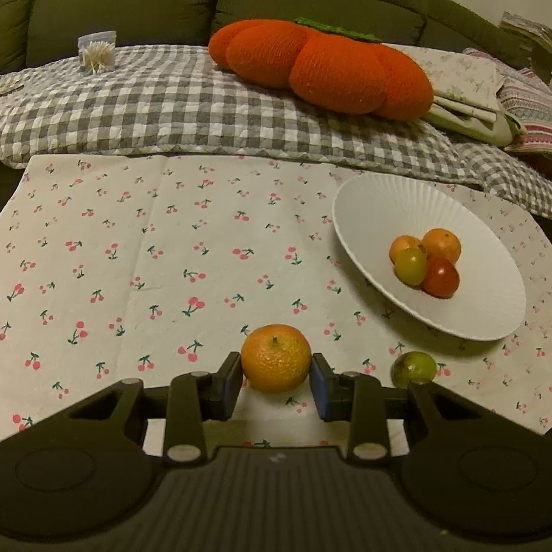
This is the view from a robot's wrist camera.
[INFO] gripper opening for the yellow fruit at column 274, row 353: 32 millimetres
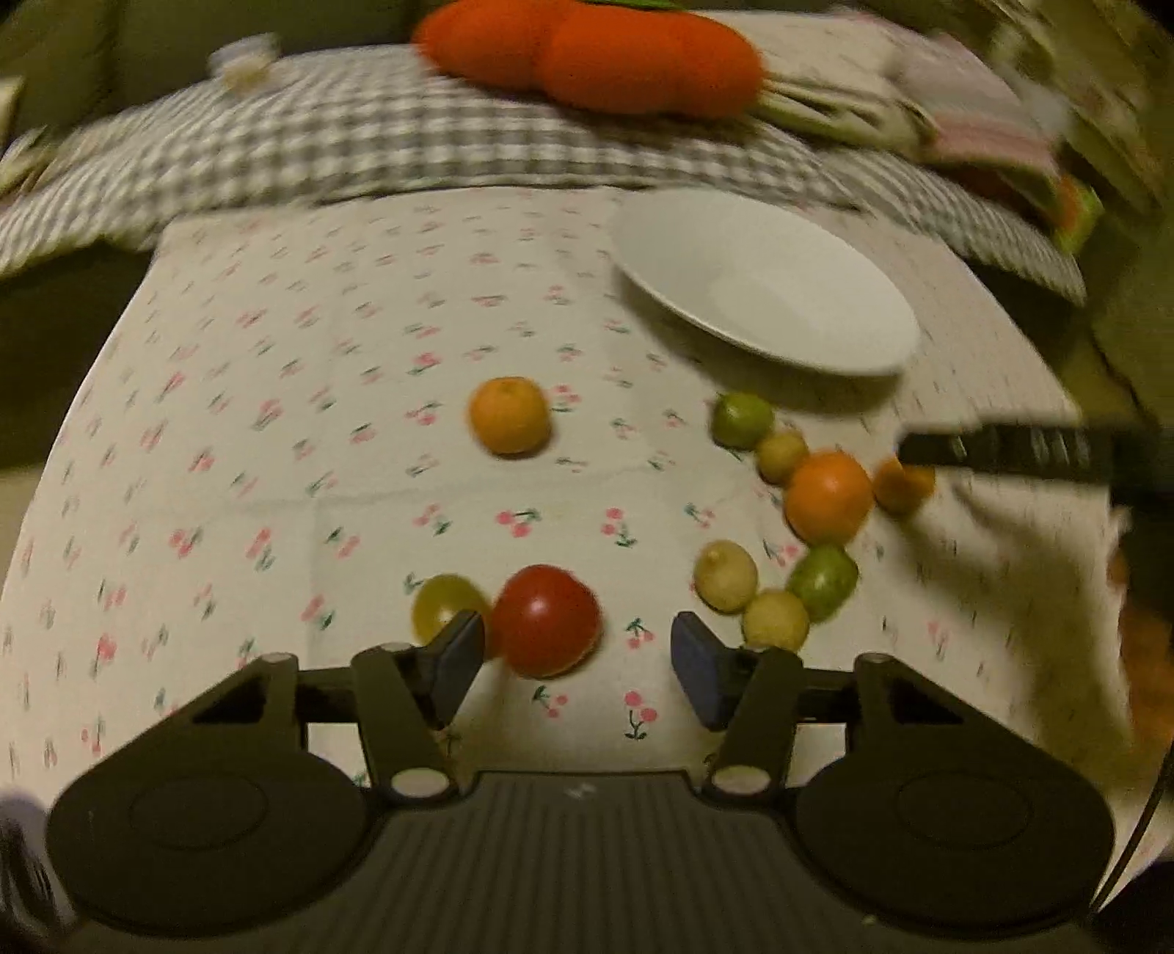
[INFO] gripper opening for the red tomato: 36 millimetres
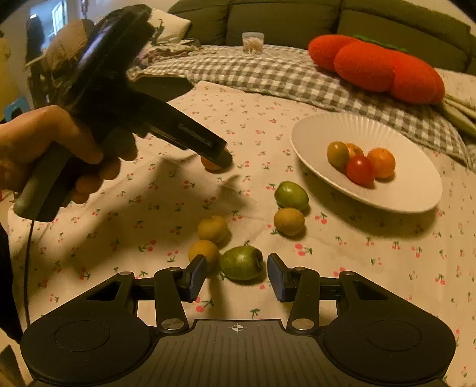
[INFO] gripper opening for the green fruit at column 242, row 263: 33 millimetres
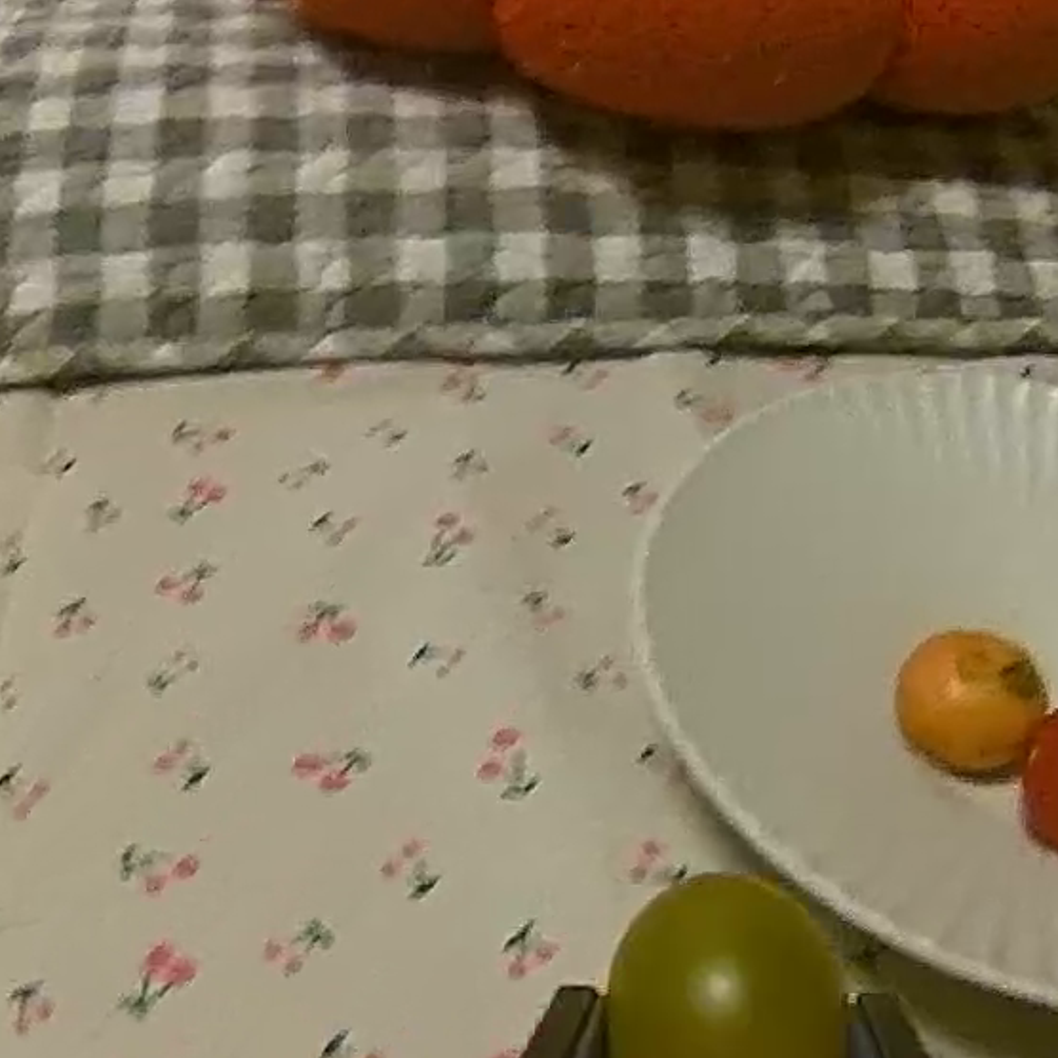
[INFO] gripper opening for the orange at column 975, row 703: 34 millimetres
